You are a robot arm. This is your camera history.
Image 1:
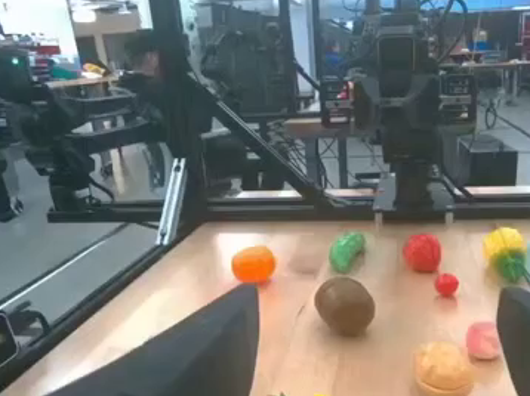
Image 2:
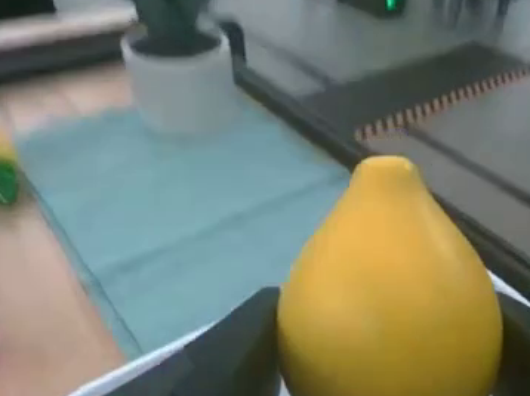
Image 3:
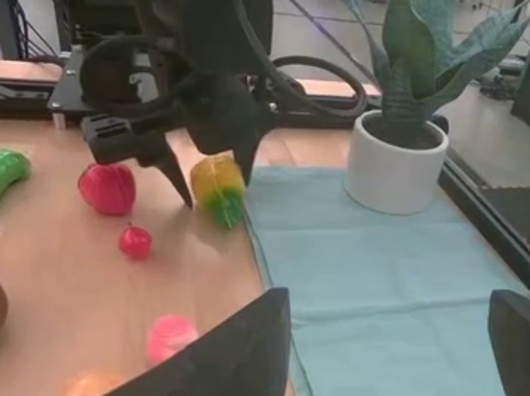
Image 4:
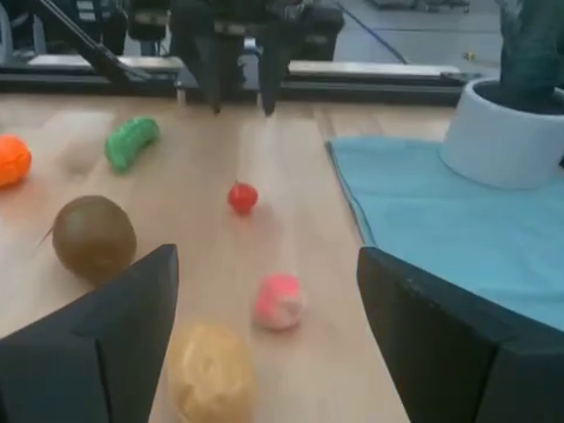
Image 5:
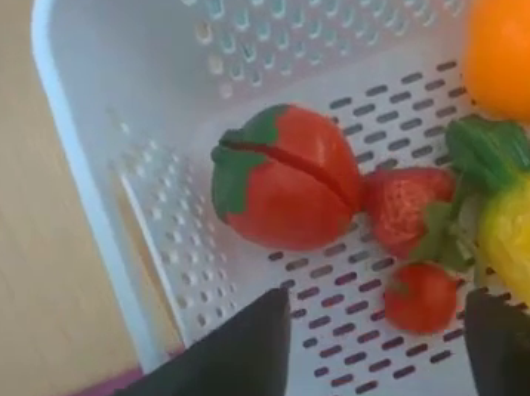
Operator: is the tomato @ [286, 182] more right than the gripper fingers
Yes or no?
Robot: no
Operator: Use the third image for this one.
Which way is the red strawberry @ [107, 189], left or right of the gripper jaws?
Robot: left
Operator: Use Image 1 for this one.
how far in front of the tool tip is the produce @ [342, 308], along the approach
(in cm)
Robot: around 29.4 centimetres
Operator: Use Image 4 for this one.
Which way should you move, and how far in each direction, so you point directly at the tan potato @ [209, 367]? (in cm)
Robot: 2.1 centimetres left, 7.5 centimetres down
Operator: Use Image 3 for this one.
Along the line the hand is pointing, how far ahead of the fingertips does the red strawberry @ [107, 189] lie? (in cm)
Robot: around 29.8 centimetres
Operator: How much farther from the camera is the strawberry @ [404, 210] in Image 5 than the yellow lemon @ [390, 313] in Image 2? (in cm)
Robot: 6.7 centimetres
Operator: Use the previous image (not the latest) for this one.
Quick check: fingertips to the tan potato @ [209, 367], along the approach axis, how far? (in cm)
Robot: around 4.3 centimetres
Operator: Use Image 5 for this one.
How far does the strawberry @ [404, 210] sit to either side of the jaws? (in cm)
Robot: 1.1 centimetres right
